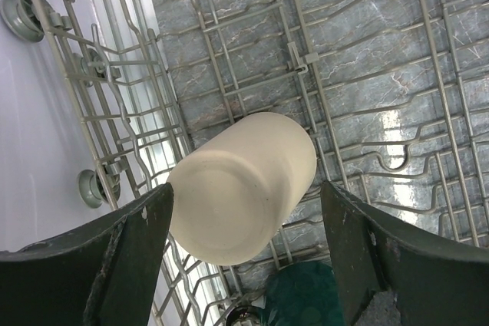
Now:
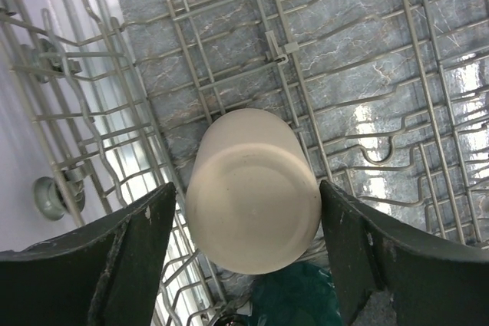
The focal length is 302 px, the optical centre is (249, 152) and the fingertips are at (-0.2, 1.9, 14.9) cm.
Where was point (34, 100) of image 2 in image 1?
[82, 102]
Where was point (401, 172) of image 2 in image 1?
[416, 180]
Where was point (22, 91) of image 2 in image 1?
[74, 96]
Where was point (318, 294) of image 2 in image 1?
[329, 291]
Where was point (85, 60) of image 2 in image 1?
[124, 67]
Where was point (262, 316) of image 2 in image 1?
[274, 308]
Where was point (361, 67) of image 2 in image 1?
[380, 78]
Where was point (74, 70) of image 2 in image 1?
[114, 76]
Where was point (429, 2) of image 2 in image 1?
[449, 15]
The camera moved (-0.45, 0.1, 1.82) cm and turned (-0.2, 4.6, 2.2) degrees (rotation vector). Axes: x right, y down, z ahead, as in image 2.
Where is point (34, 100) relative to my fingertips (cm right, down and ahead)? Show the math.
Match in image 1: (82, 102)
Lens distortion: small
Corrected for the turn = (82, 102) rotated by (0.2, -4.6, -2.2) degrees = (47, 106)
Parallax in x = 47 - 34 = 13 px
Pixels from centre = 47 - 249 = -202 px
Depth = (focal length × move right - pixels from centre × move ahead) / parallax = (302 × (-0.45) - (-202) × 1.82) / 13 = (-135.9 - (-367.64)) / 13 = 231.74 / 13 = 17.8 cm
Right of the camera ≈ -12.9 cm
Down from the camera ≈ -3.1 cm
Offset = (right, down, depth) - fingertips = (-12.9, -3.1, 17.8) - (-0.2, 1.9, 14.9) = (-12.7, -5.0, 2.9) cm
Between the fingers? no
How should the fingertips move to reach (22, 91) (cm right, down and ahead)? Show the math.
Match in image 1: (74, 96)
Lens distortion: small
Corrected for the turn = (74, 96) rotated by (0.2, -4.6, -2.2) degrees = (38, 100)
Parallax in x = 38 - 22 = 16 px
Pixels from centre = 38 - 249 = -211 px
Depth = (focal length × move right - pixels from centre × move ahead) / parallax = (302 × (-0.45) - (-211) × 1.82) / 16 = (-135.9 - (-384.02)) / 16 = 248.12 / 16 = 15.5 cm
Right of the camera ≈ -11.8 cm
Down from the camera ≈ -3.2 cm
Offset = (right, down, depth) - fingertips = (-11.8, -3.2, 15.5) - (-0.2, 1.9, 14.9) = (-11.6, -5.1, 0.6) cm
Between the fingers? no
